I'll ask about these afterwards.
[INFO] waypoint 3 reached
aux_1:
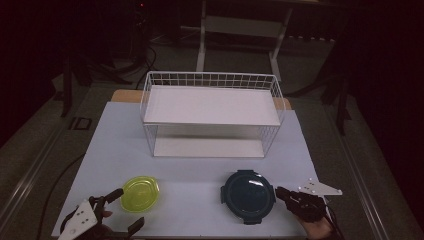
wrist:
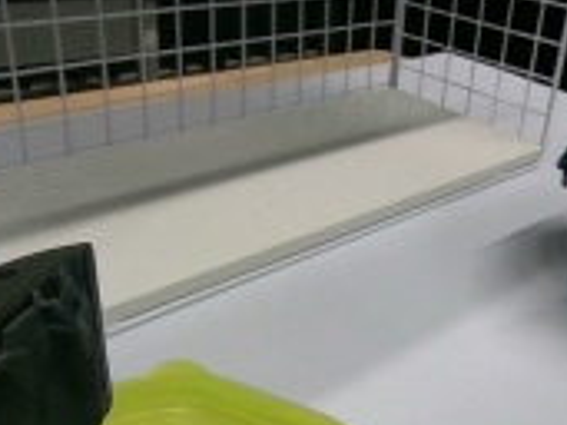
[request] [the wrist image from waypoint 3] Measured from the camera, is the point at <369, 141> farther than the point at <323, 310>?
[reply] yes
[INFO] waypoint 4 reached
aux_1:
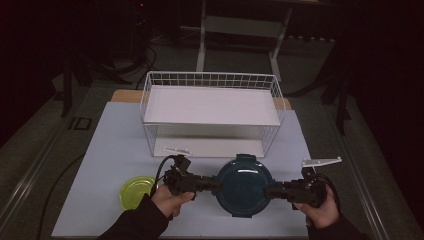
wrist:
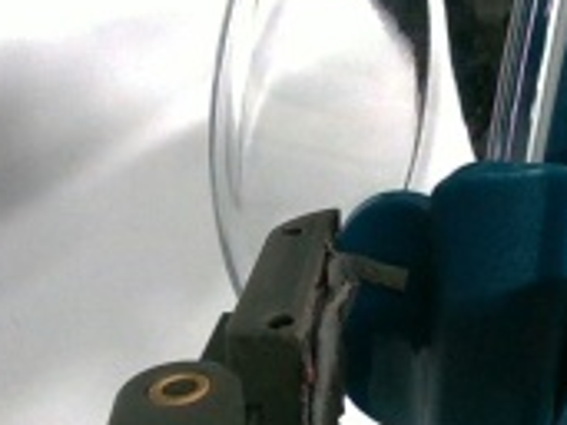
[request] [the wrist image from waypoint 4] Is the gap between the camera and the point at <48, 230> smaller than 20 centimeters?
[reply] no
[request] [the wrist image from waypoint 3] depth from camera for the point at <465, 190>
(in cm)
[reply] 46.7 centimeters
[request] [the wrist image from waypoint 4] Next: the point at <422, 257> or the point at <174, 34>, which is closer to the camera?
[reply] the point at <422, 257>
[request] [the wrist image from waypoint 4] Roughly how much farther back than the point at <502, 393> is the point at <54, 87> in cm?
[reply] 18.0 centimeters
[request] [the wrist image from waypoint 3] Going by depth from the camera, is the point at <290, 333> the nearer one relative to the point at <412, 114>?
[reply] yes
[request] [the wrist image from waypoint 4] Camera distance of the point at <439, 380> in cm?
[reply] 9.5 centimeters
